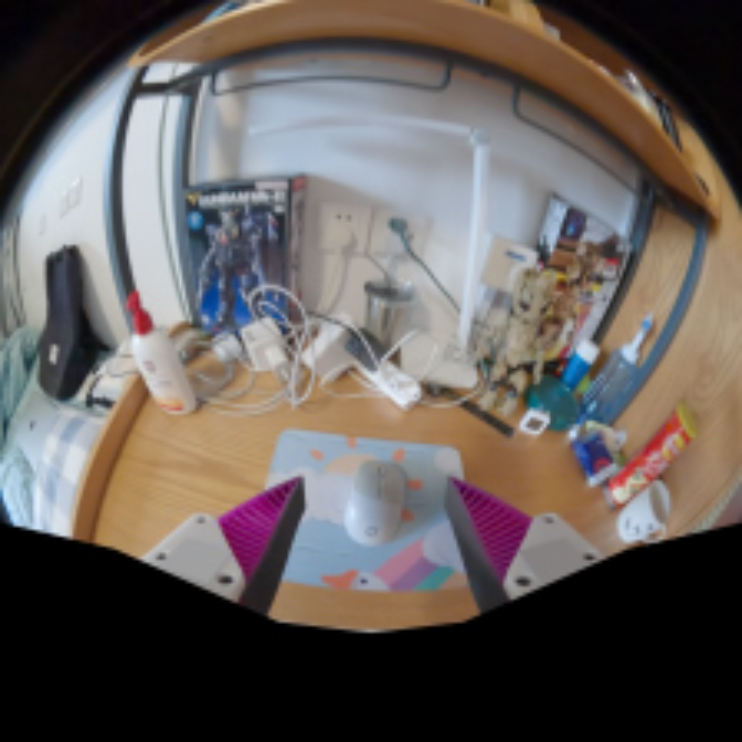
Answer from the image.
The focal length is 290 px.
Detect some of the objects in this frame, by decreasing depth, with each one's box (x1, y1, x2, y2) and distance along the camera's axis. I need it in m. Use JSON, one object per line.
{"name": "white desk lamp", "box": [248, 116, 490, 388], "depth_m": 0.502}
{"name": "metal cup", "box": [364, 282, 414, 348], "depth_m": 0.443}
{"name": "white power strip", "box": [354, 361, 421, 411], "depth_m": 0.432}
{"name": "robot model figure", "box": [477, 268, 560, 417], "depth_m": 0.430}
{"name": "blue snack packet", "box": [570, 431, 619, 487], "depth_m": 0.388}
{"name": "robot model figure", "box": [195, 205, 278, 328], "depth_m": 0.386}
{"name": "Gundam model box", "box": [182, 176, 305, 335], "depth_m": 0.380}
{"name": "white pump bottle", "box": [126, 292, 195, 414], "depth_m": 0.311}
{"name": "blue mouse pad", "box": [265, 431, 467, 593], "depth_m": 0.285}
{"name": "white computer mouse", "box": [344, 460, 407, 547], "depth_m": 0.276}

